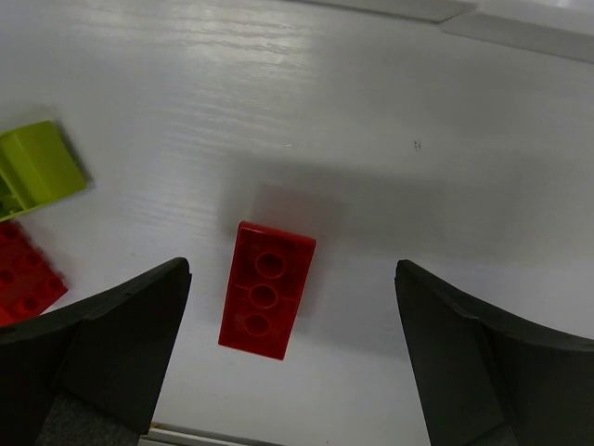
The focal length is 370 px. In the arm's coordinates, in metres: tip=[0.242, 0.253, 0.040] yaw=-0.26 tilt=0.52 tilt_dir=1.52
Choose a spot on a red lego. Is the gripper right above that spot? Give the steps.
Red lego: pixel (271, 257)
Going straight down, the gripper lands at: (291, 264)
Offset right in the picture ≈ -0.009 m
Offset up in the picture ≈ 0.003 m
Picture right, in the arm's axes = (cos(yaw), sin(yaw)) = (cos(-0.26), sin(-0.26)) = (0.966, -0.257)
Picture up, in the arm's axes = (-sin(yaw), cos(yaw)) = (0.257, 0.966)
Move = offset right × picture right + offset up × picture up = -0.009 × (0.966, -0.257) + 0.003 × (0.257, 0.966) = (-0.008, 0.005) m
New position = tip + move = (0.242, 0.253) + (-0.008, 0.005) = (0.234, 0.258) m
Length of the move = √((-0.008)² + 0.005²) = 0.009 m
Lined up (within 0.02 m)? 0.009 < 0.02, so yes
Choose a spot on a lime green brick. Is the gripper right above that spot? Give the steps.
Lime green brick: pixel (40, 174)
Going straight down, the gripper lands at: (291, 264)
Offset right in the picture ≈ -0.103 m
Offset up in the picture ≈ 0.037 m
Picture right, in the arm's axes = (cos(yaw), sin(yaw)) = (cos(-0.26), sin(-0.26)) = (0.966, -0.257)
Picture up, in the arm's axes = (-sin(yaw), cos(yaw)) = (0.257, 0.966)
Move = offset right × picture right + offset up × picture up = -0.103 × (0.966, -0.257) + 0.037 × (0.257, 0.966) = (-0.090, 0.062) m
New position = tip + move = (0.242, 0.253) + (-0.090, 0.062) = (0.152, 0.315) m
Length of the move = √((-0.090)² + 0.062²) = 0.109 m
Lined up (within 0.02 m)? 0.109 ≥ 0.02, so no
